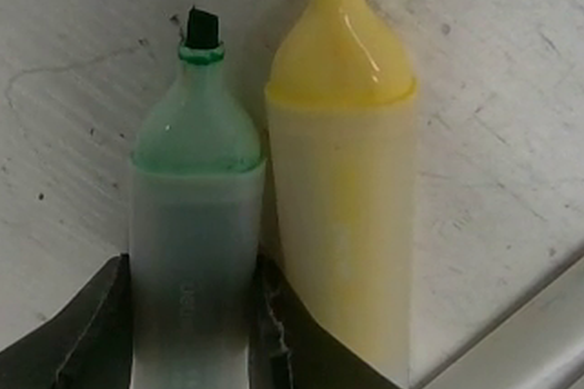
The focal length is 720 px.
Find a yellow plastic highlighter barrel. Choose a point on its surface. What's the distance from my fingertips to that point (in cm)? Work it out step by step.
Where the fingertips would meet: at (193, 277), depth ≈ 14.9 cm
Yellow plastic highlighter barrel: at (342, 86), depth ≈ 10.6 cm
Forward = object depth − fingertip depth = 10.6 − 14.9 = -4.3 cm
Right of the fingertips ≈ 2.4 cm
Down from the fingertips ≈ -3.3 cm
Distance = √(forward² + right² + down²) = √((-4.3)² + 2.4² + (-3.3)²) = 5.9 cm
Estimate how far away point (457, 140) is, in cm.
12.1
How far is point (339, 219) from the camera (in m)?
0.12
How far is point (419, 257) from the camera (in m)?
0.14
